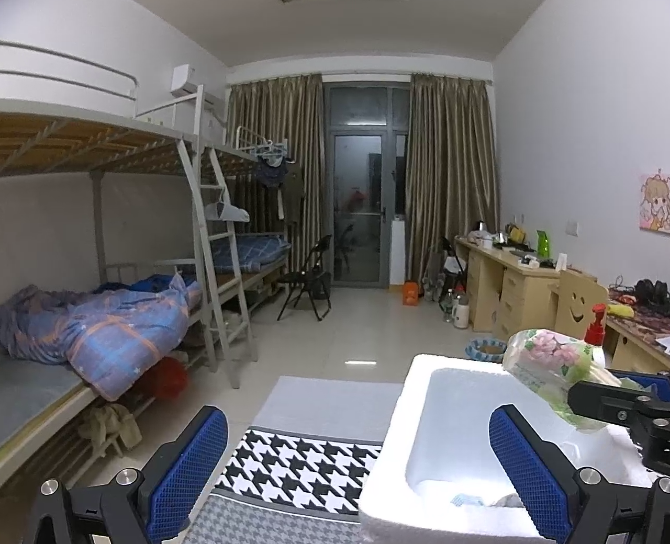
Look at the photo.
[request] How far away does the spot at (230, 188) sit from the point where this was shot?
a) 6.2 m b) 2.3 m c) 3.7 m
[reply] c
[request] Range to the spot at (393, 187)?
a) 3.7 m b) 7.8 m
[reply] a
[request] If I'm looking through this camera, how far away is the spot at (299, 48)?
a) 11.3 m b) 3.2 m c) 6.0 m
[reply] b
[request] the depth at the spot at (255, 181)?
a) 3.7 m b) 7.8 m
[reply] a
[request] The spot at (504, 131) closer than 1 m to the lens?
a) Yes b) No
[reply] b
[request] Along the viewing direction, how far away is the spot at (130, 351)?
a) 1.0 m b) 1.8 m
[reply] a
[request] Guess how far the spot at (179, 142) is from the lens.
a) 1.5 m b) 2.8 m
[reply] a
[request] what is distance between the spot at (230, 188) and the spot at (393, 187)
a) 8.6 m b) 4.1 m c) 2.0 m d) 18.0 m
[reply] c
